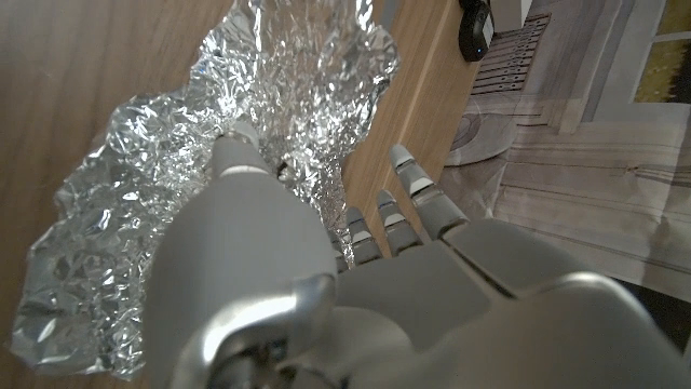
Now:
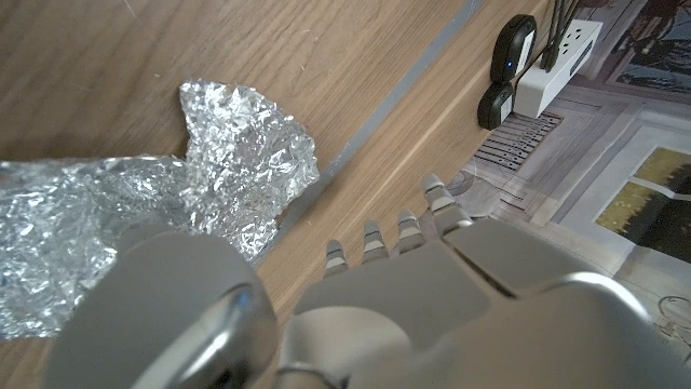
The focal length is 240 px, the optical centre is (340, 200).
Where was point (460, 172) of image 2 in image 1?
[463, 117]
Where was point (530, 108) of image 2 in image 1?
[512, 19]
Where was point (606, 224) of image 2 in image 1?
[647, 98]
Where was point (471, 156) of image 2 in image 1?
[468, 96]
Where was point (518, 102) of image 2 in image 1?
[497, 19]
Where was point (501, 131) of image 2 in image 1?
[490, 57]
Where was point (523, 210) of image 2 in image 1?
[546, 125]
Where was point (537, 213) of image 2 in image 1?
[563, 121]
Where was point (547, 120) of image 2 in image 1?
[535, 24]
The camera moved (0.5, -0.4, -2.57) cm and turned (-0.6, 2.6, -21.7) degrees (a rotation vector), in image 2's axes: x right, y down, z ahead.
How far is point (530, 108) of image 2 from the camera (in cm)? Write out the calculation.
Same point in image 1: (512, 19)
Lens distortion: small, but non-square pixels can throw off triangulation
Estimated depth ≈ 44.9 cm
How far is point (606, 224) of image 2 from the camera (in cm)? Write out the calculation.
Same point in image 1: (647, 98)
Lens distortion: small, but non-square pixels can throw off triangulation
Estimated depth ≈ 32.9 cm
